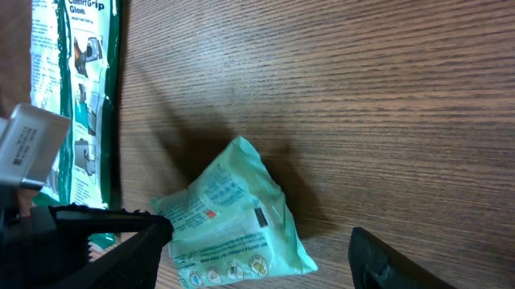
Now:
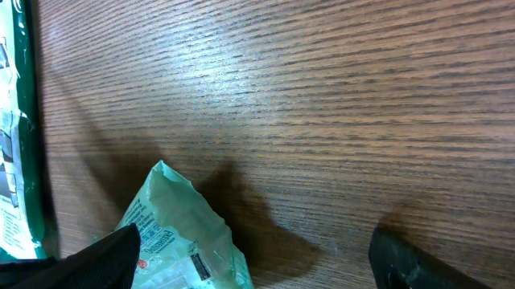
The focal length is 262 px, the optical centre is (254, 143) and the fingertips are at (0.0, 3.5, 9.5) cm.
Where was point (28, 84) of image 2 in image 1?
[113, 73]
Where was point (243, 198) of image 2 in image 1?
[291, 160]
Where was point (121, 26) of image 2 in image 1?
[199, 27]
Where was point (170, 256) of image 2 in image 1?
[235, 209]
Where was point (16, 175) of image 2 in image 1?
[96, 146]
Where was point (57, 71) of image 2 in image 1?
[138, 62]
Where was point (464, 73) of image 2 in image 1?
[462, 62]
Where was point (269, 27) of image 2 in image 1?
[320, 30]
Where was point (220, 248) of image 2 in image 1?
[277, 206]
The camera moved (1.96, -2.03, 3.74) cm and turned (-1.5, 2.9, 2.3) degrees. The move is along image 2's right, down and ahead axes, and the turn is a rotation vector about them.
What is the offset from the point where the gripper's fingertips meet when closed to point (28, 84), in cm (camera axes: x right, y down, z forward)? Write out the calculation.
Same point in image 1: (113, 73)
Lens distortion: small
Corrected for the turn = (113, 73) rotated by (1.5, -2.9, -2.3) degrees = (91, 70)
Parallax in x = 91 - 28 = 63 px
Pixels from centre = 91 - 254 = -163 px
Depth = (focal length × move right - pixels from centre × move ahead) / parallax = (262 × 1.96 - (-163) × 3.74) / 63 = (513.52 - (-609.62)) / 63 = 1123.14 / 63 = 17.8 cm
Right of the camera ≈ -15.6 cm
Down from the camera ≈ -4.1 cm
From the fingertips = (right, down, depth) - fingertips = (-15.6, -4.1, 17.8) - (0.0, 3.5, 9.5) = (-15.6, -7.6, 8.3) cm
Between the fingers? no
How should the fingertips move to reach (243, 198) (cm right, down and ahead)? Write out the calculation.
Same point in image 1: (291, 160)
Lens distortion: small
Corrected for the turn = (291, 160) rotated by (1.5, -2.9, -2.3) degrees = (278, 152)
Parallax in y = 152 - 198 = -46 px
Pixels from centre = 152 - 143 = 9 px
Depth = (focal length × move down - pixels from centre × move ahead) / parallax = (262 × (-2.03) - 9 × 3.74) / (-46) = (-531.86 - 33.66) / (-46) = -565.52 / (-46) = 12.3 cm
Right of the camera = (x - centre x) × depth / focal length = (243 - 254) × 12.3 / 262 = -0.5 cm
Down from the camera = (y - centre y) × depth / focal length = (198 - 143) × 12.3 / 262 = 2.6 cm
From the fingertips = (right, down, depth) - fingertips = (-0.5, 2.6, 12.3) - (0.0, 3.5, 9.5) = (-0.5, -0.9, 2.8) cm
Between the fingers? no
